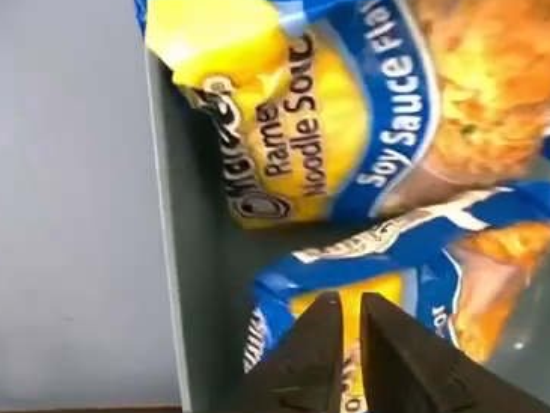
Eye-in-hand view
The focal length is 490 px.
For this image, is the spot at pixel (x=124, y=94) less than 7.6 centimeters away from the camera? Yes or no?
No.
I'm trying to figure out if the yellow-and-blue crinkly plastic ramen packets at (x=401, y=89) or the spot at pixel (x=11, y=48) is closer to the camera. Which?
The yellow-and-blue crinkly plastic ramen packets at (x=401, y=89).
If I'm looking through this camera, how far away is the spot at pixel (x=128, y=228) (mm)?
209 millimeters.
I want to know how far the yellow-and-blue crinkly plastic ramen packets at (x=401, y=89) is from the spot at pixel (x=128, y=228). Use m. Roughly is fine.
0.13 meters.
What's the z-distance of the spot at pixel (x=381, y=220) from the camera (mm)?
162 millimeters.
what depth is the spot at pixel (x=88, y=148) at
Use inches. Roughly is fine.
8 inches.
